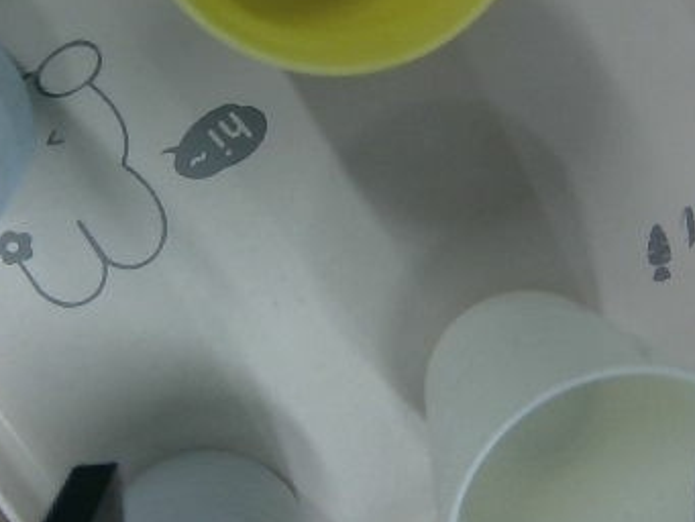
Would the gripper have to move left or right to meet the cup near (573, 439)?
Answer: Relative to the gripper, the cup near (573, 439) is on the right.
Suppose you drive the end effector forward by 5 cm. Would you still come up short of the cup near (573, 439)?
Answer: Yes
